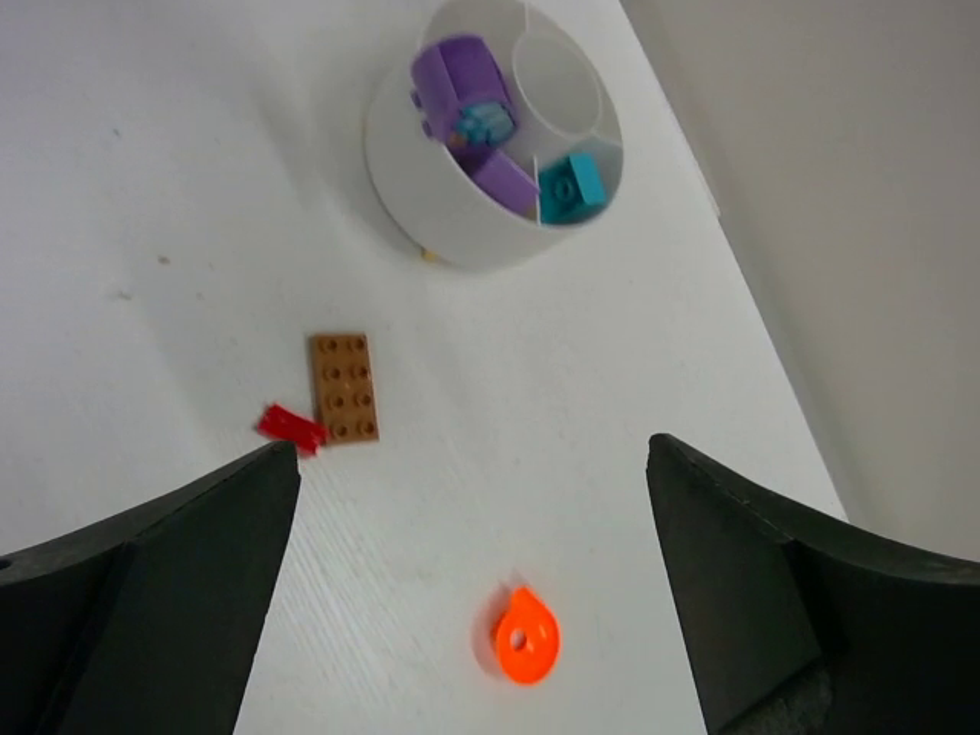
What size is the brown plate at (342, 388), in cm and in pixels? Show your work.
True size ~ 6.1 cm
Edge pixels: (337, 335), (348, 443)
Size in pixels = sqrt((348 - 337)**2 + (443 - 335)**2) = 109 px
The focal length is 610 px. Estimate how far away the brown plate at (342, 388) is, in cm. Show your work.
Depth = focal length * true size / size in pixels = 610 * 6.1 / 109 = 34.1 cm
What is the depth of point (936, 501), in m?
0.59
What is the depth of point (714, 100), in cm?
58.9
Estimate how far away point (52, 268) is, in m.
0.28
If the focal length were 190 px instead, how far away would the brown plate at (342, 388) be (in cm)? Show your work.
Depth = focal length * true size / size in pixels = 190 * 6.1 / 109 = 10.6 cm
